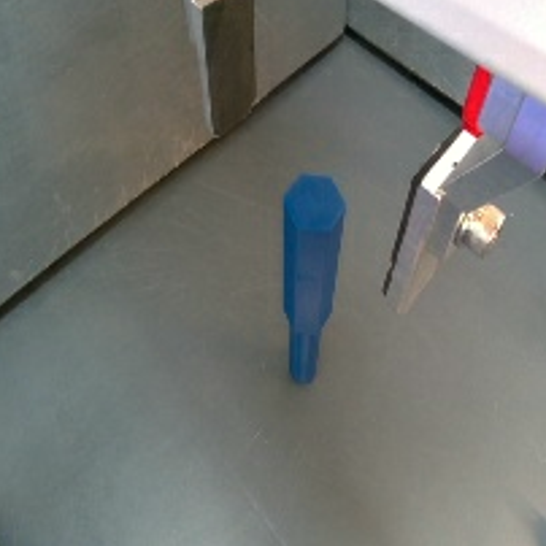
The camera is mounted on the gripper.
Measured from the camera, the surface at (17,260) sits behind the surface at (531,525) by 0.050 metres.
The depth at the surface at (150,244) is 0.272 metres.
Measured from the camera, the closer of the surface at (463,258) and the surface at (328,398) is the surface at (328,398).
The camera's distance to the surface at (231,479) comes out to 0.207 metres.
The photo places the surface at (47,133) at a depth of 0.250 metres.
